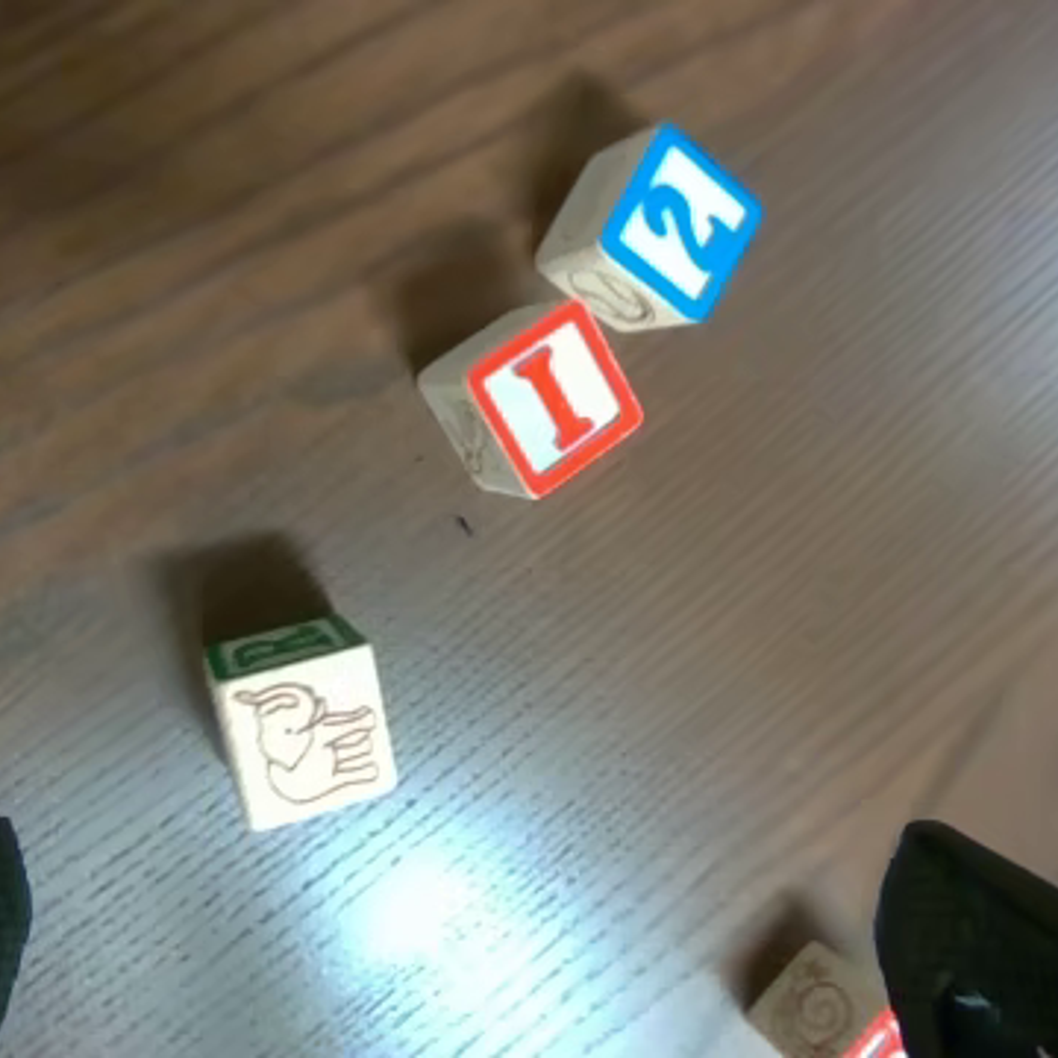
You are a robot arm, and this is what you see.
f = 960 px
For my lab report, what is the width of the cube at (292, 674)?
3.0 centimeters
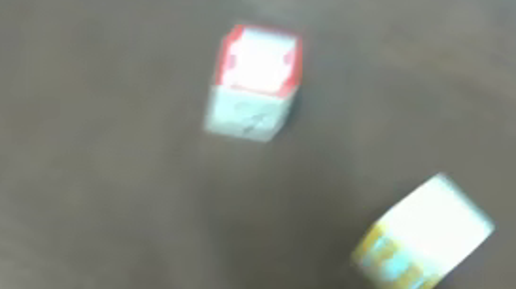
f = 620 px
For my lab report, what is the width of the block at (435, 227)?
2.9 centimeters
